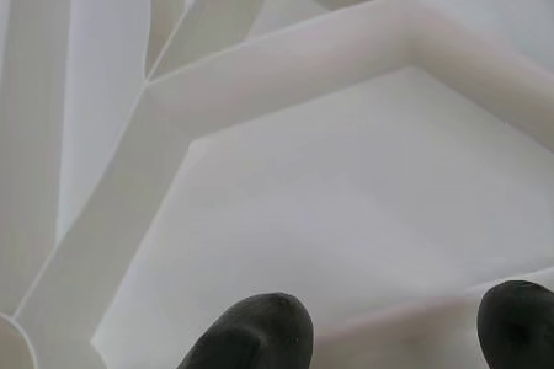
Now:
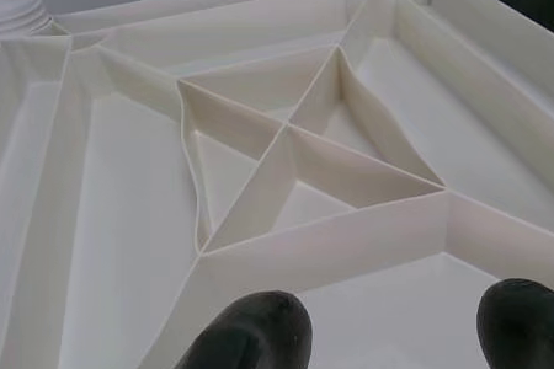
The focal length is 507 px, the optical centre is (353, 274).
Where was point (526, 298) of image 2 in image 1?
on the gripper
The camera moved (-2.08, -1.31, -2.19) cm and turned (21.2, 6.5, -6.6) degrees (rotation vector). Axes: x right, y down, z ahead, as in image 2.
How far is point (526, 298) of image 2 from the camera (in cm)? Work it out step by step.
Same point in image 1: it moves with the camera, so can't triangulate
Estimated depth ≈ 8.9 cm
